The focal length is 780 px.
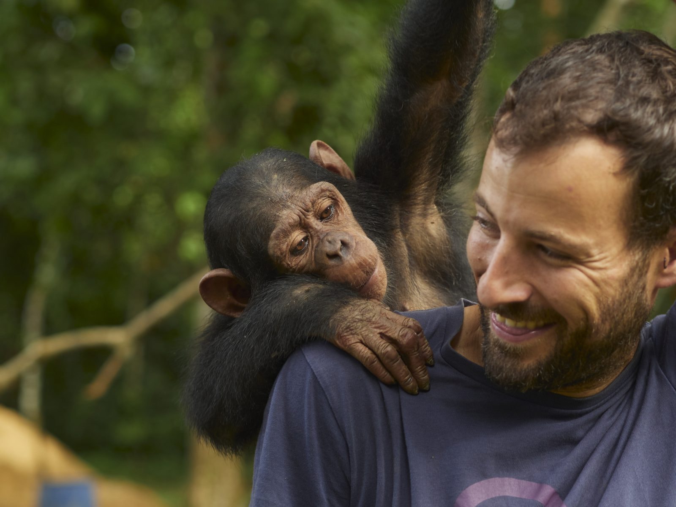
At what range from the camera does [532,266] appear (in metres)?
1.43

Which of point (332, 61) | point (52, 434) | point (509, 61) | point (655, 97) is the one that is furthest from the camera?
point (52, 434)

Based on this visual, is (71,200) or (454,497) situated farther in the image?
(71,200)

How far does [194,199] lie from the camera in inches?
212

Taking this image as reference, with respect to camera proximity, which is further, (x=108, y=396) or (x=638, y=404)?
(x=108, y=396)

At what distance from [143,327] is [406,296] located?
11.5 ft

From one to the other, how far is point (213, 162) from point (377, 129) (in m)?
2.80

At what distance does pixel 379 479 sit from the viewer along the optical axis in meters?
1.44

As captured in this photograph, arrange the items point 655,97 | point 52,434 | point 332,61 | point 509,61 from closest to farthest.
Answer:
point 655,97
point 332,61
point 509,61
point 52,434

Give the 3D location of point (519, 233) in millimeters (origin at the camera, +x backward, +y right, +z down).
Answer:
(-1405, 329, -36)

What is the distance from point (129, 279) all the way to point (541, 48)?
7.97 m

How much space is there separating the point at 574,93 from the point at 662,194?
25cm

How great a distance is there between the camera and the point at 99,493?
34.6 feet

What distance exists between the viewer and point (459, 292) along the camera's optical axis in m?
3.32

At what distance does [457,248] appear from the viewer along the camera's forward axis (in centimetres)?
338

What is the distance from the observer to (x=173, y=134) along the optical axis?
6.54 meters

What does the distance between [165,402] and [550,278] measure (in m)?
14.9

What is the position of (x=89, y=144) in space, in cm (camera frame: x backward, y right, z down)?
(-597, -191, -84)

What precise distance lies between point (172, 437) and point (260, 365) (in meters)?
14.2

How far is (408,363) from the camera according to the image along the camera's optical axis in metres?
1.62

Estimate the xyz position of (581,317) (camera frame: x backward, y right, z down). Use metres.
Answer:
(-1.44, 0.45, 0.12)

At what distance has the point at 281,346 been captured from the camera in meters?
2.32

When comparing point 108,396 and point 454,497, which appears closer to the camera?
point 454,497
